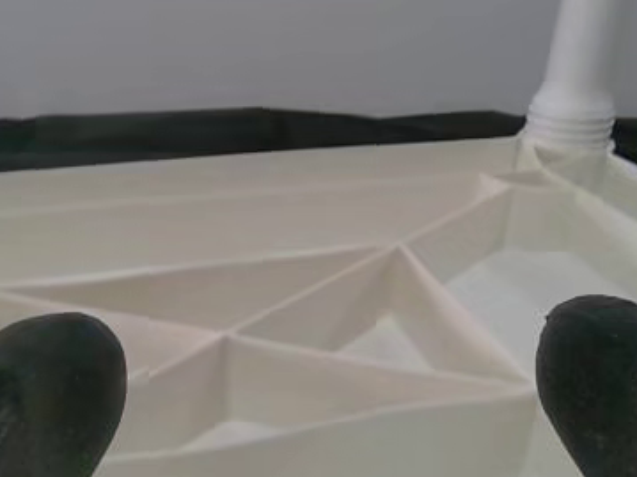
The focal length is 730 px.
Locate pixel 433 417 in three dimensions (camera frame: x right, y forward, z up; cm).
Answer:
(3.2, 20.1, -5.0)

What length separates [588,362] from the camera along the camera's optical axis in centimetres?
9.2

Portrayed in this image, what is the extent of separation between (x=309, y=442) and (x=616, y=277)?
203 millimetres

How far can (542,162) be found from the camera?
40.4 cm

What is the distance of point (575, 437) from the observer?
9.5 cm

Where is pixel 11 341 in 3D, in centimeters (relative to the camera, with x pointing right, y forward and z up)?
(-3.6, 8.1, -1.2)

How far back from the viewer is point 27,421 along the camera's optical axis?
0.228 ft

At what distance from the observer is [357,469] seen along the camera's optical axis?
201 millimetres

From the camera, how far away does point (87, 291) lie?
27.8 centimetres

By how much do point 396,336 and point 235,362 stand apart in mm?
82

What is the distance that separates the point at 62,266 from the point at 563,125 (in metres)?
0.270

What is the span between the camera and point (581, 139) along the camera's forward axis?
39.8 centimetres

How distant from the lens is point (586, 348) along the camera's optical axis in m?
0.093

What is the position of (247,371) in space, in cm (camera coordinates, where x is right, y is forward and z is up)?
(-2.3, 23.4, -4.4)

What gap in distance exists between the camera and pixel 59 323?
0.092m
